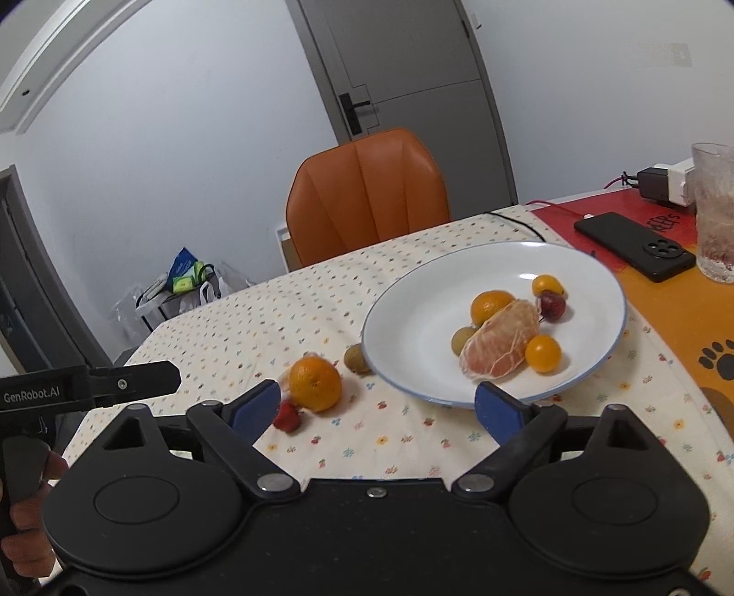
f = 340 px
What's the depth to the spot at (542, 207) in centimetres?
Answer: 47.7 centimeters
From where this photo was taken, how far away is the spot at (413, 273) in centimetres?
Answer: 33.5 centimeters
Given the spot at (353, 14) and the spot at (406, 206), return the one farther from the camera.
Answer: The spot at (353, 14)
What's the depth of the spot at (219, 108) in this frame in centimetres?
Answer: 157.8 centimeters
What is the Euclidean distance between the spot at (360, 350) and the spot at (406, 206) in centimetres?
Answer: 75.9 centimeters
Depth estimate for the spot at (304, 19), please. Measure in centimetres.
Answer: 133.6 centimeters
